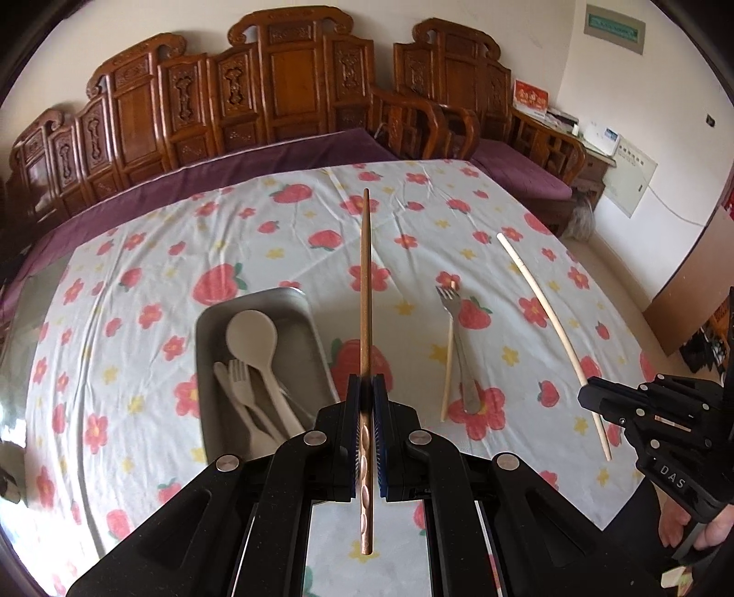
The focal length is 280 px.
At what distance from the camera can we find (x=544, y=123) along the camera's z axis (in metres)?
1.030

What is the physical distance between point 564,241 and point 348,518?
1.790 metres

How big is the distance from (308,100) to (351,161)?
1.415 ft

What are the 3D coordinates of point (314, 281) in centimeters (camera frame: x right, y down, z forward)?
(-6.8, -4.1, 36.6)

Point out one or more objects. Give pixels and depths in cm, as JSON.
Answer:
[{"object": "worktop", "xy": [285, 230], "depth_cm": 43.0}, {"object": "grey tray", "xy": [209, 400], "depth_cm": 22.8}, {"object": "metal fork", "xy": [457, 349], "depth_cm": 31.4}]

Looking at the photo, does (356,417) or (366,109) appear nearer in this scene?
(356,417)

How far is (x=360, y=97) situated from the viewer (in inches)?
38.04

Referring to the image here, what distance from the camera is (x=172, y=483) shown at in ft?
0.643

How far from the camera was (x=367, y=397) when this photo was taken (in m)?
0.116

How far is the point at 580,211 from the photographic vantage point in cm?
129.0

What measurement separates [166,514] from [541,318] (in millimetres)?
432

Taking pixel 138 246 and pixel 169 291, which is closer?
pixel 169 291

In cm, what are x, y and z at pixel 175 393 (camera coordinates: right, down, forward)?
(-21.6, 9.1, 25.7)

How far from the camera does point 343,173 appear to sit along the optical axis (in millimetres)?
561

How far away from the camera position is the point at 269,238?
1.370 feet

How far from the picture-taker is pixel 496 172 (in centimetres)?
83.5

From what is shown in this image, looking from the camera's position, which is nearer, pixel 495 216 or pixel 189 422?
pixel 189 422

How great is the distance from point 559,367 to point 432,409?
0.192 m
